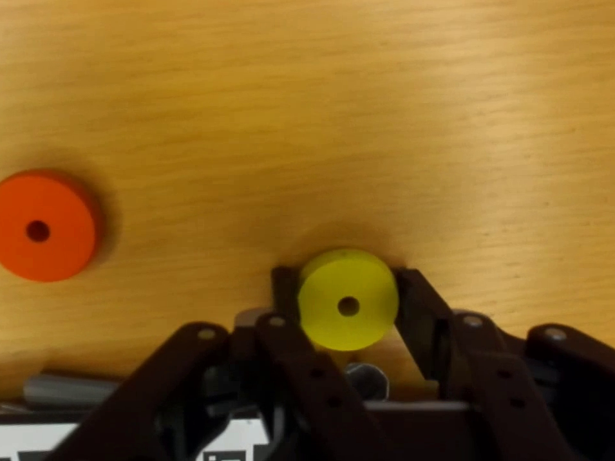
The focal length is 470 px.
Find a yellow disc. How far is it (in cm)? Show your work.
Pixel: (349, 286)
Edge pixels: (347, 248), (347, 351)
Apparent size = 351 - 248 = 103 px
True size ≈ 3.7 cm
Distance from the camera = focal length × true size / apparent size = 470 × 3.7 / 103 = 16.9 cm
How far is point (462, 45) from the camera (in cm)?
15.1
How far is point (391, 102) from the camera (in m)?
0.16
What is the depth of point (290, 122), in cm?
15.5
